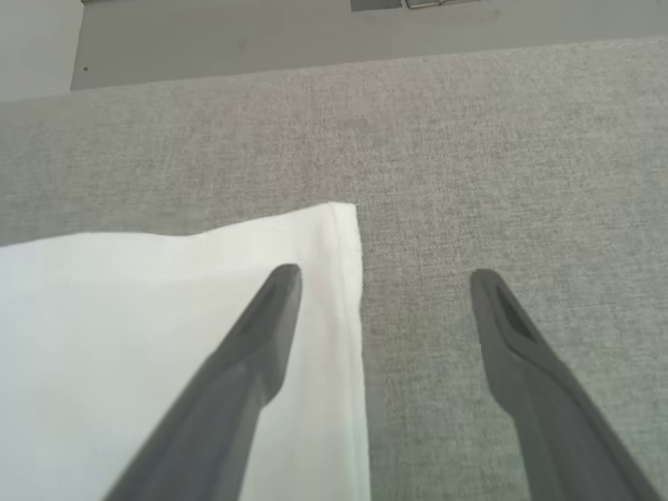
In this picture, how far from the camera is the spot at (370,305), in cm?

14 centimetres

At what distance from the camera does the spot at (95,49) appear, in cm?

65 centimetres

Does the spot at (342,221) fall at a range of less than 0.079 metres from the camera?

no

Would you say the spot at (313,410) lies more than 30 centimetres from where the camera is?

no

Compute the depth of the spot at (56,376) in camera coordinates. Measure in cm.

14 centimetres

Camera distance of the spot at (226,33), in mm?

630 millimetres

